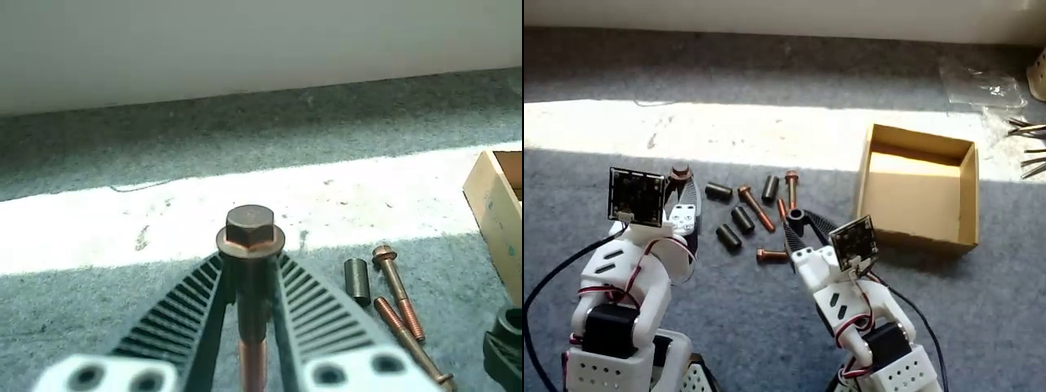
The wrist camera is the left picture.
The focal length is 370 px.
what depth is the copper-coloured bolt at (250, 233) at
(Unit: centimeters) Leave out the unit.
11
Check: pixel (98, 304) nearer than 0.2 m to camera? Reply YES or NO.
NO.
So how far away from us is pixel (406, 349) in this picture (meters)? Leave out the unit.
0.25
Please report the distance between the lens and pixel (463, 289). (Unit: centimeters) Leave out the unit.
29
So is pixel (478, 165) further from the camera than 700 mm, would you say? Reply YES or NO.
NO.
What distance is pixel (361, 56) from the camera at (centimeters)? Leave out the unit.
47
